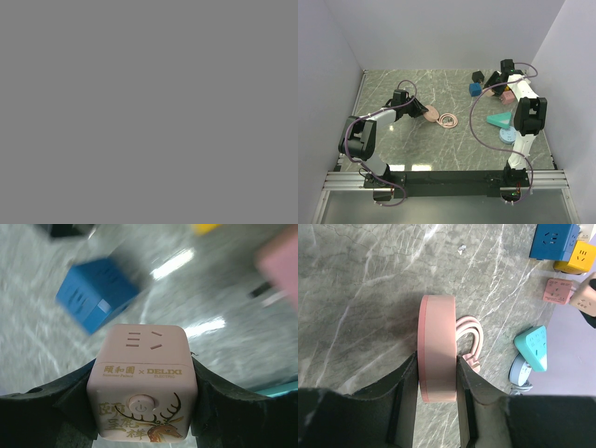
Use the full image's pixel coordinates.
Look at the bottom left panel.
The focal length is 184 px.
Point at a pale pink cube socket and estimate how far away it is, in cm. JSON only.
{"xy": [144, 373], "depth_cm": 9.2}
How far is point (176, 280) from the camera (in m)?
0.200
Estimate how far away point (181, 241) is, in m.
0.179
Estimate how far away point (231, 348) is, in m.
0.212
